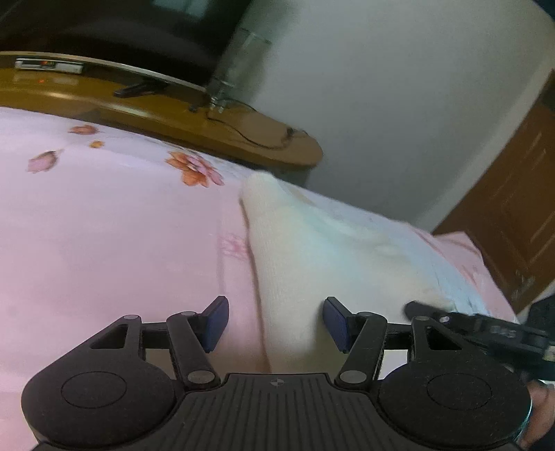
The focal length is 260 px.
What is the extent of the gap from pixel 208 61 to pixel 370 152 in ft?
2.804

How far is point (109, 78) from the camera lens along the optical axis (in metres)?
0.491

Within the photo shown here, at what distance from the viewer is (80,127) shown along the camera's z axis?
0.682 feet

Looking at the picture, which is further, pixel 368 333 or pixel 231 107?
pixel 231 107

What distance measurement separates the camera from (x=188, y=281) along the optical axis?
162 millimetres

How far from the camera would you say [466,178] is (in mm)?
1368

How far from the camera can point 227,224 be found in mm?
222

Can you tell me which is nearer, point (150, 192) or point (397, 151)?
point (150, 192)

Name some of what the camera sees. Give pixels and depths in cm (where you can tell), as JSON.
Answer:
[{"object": "pale garment", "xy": [330, 250]}, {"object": "pink floral bedsheet", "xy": [103, 243], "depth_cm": 14.3}]

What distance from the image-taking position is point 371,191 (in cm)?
130.8

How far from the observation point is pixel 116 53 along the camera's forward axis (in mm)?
438

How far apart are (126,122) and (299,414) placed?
1.964ft

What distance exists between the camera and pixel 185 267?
16.8 centimetres

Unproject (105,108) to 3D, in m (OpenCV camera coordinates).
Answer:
(-0.369, -0.282, 0.414)

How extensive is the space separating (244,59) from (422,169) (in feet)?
3.624

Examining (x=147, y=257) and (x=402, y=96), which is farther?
(x=402, y=96)

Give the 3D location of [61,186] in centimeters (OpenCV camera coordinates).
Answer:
(-16.7, -4.1, 14.7)

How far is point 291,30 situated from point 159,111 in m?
0.564
